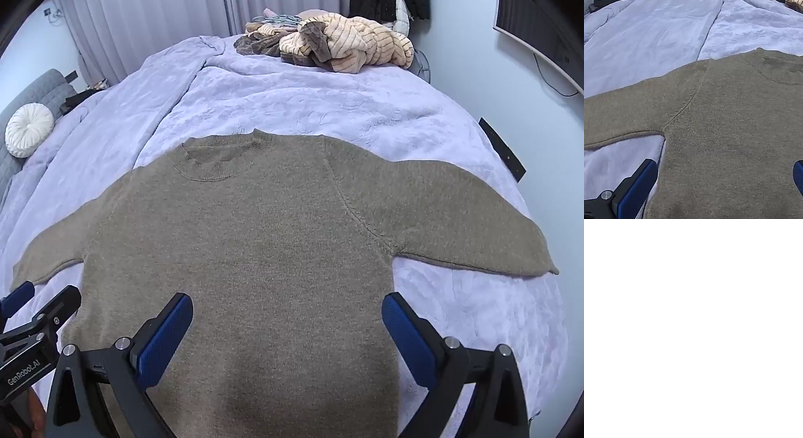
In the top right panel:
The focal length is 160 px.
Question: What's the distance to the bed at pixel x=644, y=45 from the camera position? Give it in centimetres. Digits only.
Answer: 42.6

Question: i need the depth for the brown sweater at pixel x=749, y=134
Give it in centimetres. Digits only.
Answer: 22.5

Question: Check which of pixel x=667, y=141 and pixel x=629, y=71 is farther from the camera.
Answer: pixel x=629, y=71

